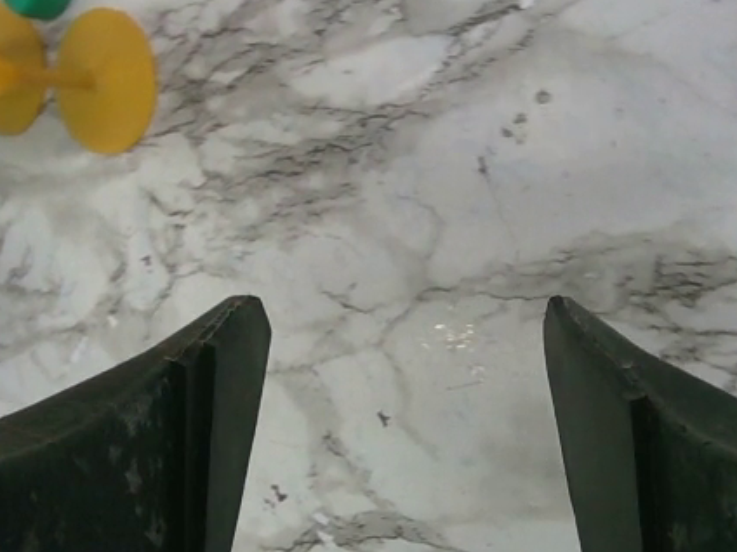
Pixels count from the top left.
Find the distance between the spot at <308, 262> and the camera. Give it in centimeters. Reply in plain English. Roughly 31.6 cm.
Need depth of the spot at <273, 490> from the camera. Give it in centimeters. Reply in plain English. Looks like 35.4 cm.
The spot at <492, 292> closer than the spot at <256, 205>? Yes
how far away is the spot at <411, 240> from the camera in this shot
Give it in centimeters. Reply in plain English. Maybe 28.8 cm.
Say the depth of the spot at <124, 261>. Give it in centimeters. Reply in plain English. I'd estimate 37.8 cm.
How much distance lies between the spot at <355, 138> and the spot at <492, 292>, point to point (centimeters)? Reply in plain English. It's about 8.8 cm.
